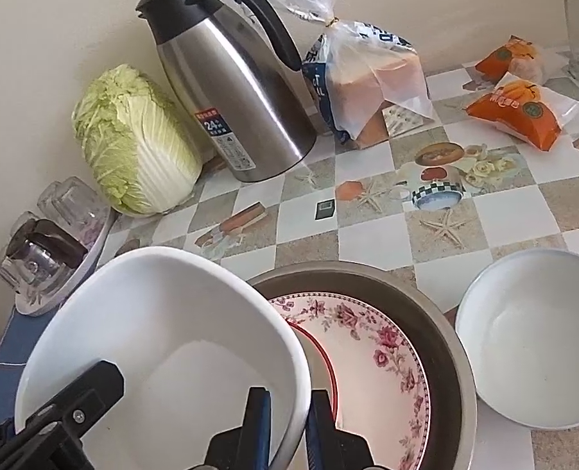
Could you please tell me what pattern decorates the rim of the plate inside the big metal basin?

Pink and red flowers

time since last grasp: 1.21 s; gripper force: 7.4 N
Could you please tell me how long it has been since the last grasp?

It has been 1.21 s since the last grasp.

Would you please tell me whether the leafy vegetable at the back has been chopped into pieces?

No, it appears to be whole.

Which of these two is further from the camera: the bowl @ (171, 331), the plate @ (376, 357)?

plate

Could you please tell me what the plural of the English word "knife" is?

The plural of "knife" is "knives".

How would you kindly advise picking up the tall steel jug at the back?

Hold its black handle, keeping it upright

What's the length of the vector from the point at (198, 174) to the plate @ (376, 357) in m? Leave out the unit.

0.398

